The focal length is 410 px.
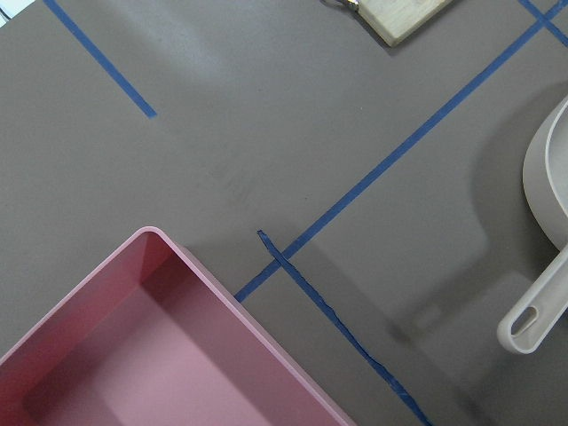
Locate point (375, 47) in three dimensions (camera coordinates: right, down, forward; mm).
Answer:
(101, -186, 457)

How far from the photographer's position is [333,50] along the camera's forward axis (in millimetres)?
456

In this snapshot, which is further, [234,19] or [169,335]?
[234,19]

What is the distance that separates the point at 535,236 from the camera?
1.408ft

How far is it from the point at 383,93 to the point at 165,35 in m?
0.25

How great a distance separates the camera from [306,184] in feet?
1.43

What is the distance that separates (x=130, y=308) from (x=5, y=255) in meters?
0.14

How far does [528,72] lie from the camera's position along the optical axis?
17.88 inches

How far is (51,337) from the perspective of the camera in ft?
1.15

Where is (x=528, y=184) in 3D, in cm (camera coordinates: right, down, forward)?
(25.0, -3.2, 42.2)

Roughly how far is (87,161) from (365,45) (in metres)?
0.33

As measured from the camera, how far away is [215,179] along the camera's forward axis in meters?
0.44

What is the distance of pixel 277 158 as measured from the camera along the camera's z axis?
1.443ft

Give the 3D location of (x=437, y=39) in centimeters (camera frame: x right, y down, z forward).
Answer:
(17.0, -19.6, 45.9)

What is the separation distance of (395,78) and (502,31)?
135 millimetres

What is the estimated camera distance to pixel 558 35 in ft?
1.51

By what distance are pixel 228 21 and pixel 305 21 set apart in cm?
8.6

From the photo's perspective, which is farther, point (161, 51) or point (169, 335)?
point (161, 51)

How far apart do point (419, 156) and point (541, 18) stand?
8.59 inches

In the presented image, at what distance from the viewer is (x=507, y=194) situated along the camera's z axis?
0.44 meters

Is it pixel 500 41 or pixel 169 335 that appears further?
pixel 500 41
